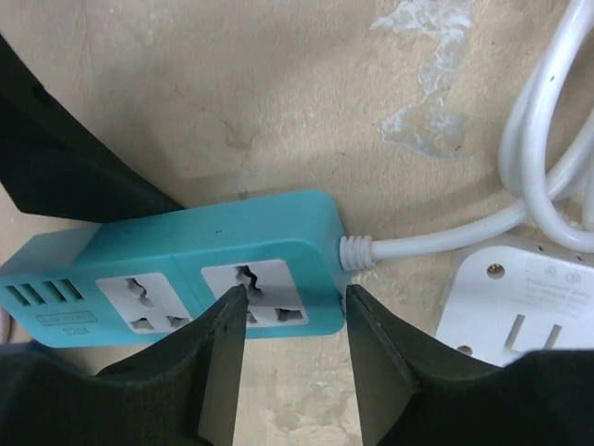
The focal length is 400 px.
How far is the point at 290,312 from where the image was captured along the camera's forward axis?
0.155 metres

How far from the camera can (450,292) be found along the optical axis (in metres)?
0.151

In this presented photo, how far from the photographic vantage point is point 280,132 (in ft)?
0.547

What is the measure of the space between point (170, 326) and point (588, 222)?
0.156m

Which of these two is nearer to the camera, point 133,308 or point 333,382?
point 133,308

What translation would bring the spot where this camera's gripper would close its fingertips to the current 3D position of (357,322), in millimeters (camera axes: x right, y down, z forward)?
(17, 1, -32)

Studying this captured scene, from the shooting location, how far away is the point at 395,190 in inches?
6.30

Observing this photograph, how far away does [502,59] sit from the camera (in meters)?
0.134

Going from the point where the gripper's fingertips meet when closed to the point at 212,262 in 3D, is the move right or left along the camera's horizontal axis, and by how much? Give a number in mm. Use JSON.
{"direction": "left", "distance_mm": 31}

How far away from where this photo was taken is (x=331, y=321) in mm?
153

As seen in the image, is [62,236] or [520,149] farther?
[62,236]

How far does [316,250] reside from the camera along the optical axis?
136 mm

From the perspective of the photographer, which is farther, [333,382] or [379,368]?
[333,382]

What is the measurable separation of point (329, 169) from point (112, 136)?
0.106 m

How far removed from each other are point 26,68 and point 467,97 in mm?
150

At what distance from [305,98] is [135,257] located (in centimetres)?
9.0

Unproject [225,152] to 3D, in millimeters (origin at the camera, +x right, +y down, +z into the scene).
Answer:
(-31, -31, 177)

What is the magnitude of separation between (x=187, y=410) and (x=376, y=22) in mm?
135

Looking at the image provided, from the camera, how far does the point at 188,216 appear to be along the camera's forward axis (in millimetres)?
164

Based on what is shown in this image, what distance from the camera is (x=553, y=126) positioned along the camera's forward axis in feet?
0.445

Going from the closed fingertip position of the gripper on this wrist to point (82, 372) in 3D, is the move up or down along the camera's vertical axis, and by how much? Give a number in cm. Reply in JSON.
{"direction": "down", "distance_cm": 6.8}

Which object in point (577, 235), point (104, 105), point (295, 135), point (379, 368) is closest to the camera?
point (379, 368)

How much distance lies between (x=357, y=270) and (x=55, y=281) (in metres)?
0.127

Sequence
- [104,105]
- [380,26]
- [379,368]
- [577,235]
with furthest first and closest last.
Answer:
1. [104,105]
2. [380,26]
3. [577,235]
4. [379,368]

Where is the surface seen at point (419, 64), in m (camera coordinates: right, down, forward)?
(0.044, -0.056, 0.143)

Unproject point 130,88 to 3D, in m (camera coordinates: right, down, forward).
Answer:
(-0.074, -0.060, 0.181)

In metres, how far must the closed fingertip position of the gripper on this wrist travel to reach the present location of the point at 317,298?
0.008
